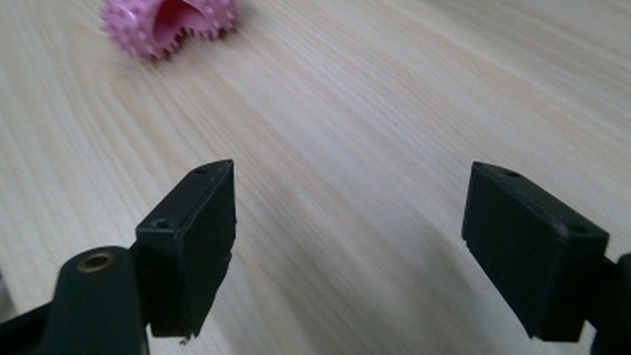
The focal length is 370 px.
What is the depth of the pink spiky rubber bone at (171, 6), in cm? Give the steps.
Actual size ≈ 5.1 cm
Edge pixels: (105, 6), (236, 6)
Apparent size = 236 − 105 = 131 px
Distance = focal length × actual size / apparent size = 370 × 5.1 / 131 = 14.4 cm
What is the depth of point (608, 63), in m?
0.14
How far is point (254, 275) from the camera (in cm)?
11.8
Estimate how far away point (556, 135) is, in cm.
13.1
